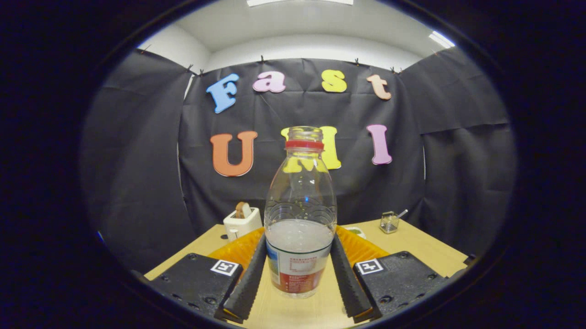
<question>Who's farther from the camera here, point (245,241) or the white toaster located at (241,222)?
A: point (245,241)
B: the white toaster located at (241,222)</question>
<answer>B</answer>
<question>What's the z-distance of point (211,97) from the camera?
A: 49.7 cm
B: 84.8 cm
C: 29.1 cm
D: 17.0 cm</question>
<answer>B</answer>
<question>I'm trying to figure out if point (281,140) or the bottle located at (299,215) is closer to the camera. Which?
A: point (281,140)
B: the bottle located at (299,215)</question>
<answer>B</answer>
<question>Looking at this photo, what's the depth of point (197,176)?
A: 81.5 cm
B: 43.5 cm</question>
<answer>A</answer>
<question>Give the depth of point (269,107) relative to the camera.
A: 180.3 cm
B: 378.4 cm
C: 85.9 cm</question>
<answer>C</answer>
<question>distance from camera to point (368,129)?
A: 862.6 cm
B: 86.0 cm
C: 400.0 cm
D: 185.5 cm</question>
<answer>B</answer>
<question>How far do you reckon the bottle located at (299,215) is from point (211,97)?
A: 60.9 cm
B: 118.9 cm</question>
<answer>B</answer>
